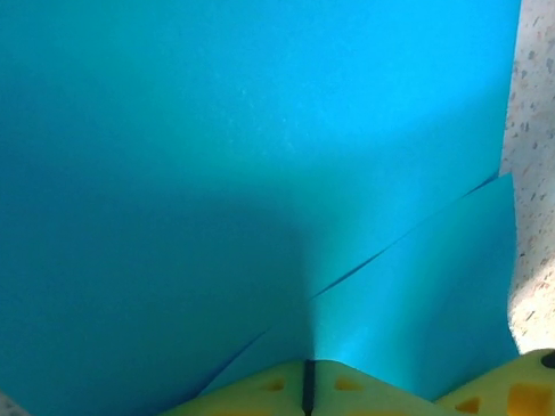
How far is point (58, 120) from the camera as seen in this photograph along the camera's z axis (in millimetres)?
49

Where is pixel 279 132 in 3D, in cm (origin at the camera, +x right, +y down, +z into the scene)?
(0.0, -1.1, 6.5)

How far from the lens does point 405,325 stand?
0.107 metres

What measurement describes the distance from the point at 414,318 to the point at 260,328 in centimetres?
4.8

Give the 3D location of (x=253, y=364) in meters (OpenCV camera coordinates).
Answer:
(-0.004, 0.029, 0.081)

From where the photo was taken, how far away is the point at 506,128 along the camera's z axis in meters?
0.100

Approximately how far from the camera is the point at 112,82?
5.0 centimetres

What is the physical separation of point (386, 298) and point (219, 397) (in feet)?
0.143

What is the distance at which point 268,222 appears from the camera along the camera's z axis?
70 mm

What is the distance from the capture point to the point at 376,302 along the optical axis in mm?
96

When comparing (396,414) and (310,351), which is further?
(310,351)

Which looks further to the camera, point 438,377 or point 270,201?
point 438,377

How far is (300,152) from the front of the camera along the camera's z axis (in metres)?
0.068

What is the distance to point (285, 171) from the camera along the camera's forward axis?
6.8 cm

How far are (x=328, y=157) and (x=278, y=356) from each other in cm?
3.9

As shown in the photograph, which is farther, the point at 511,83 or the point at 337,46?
the point at 511,83

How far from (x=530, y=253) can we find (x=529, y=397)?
0.051 meters

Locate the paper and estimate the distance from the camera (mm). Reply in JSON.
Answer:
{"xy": [221, 120], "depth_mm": 59}
